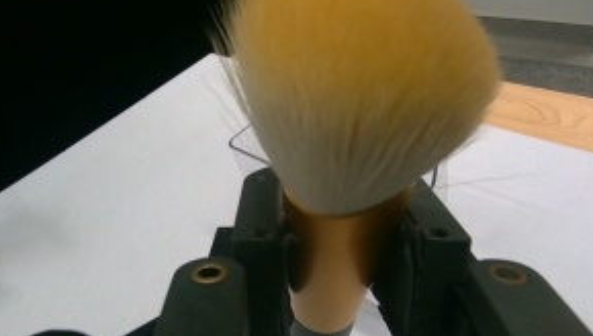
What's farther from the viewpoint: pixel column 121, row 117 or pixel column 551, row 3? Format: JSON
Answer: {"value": "pixel column 551, row 3"}
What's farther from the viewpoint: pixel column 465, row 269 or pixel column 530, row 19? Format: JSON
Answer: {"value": "pixel column 530, row 19"}
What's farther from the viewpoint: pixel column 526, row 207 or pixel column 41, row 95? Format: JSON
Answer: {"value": "pixel column 41, row 95"}
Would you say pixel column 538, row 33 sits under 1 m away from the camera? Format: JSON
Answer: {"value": false}
